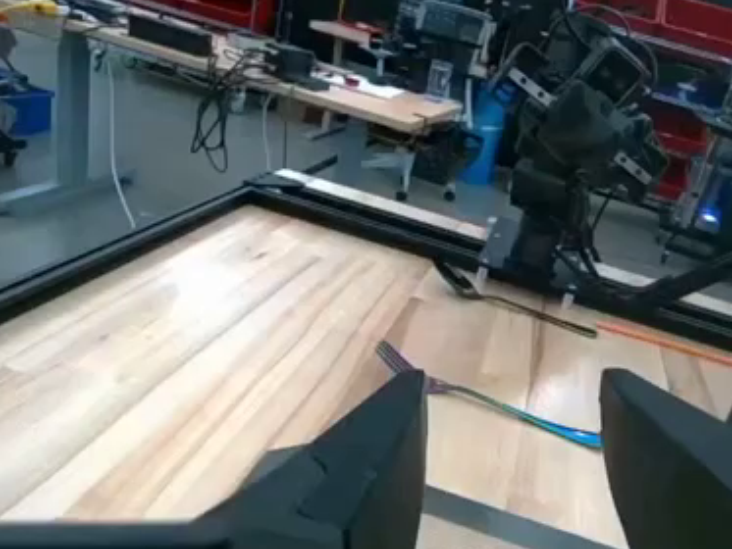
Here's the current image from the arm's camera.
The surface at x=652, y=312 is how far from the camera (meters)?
0.716 m.

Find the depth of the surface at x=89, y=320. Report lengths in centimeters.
52.3 cm.

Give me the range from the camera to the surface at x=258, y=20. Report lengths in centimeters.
451.8 cm.

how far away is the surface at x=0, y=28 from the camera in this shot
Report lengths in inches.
110.9 in.

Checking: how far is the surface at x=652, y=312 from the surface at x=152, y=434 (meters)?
0.562 m.

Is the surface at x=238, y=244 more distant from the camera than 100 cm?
Nope.

